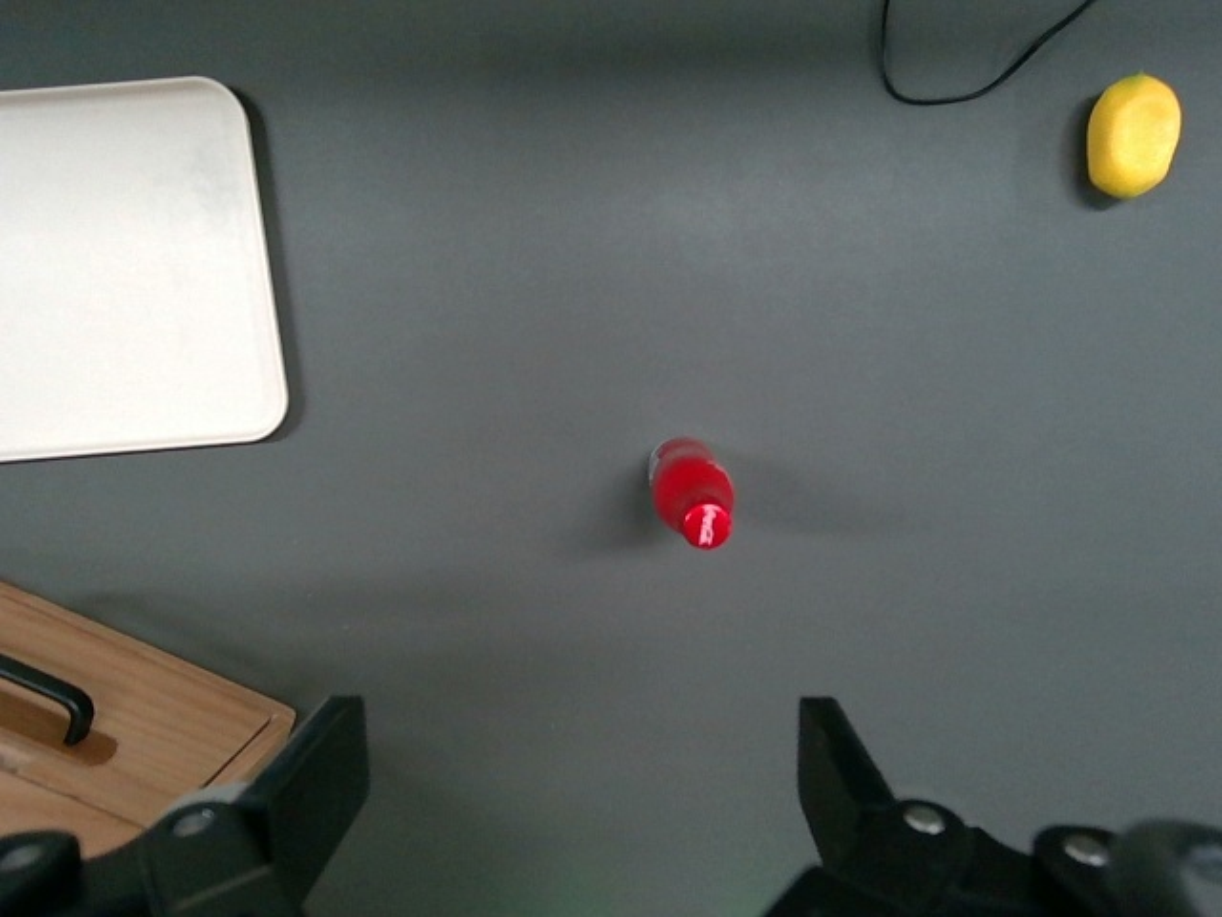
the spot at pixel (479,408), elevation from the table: 0.0 inches
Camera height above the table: 23.1 inches
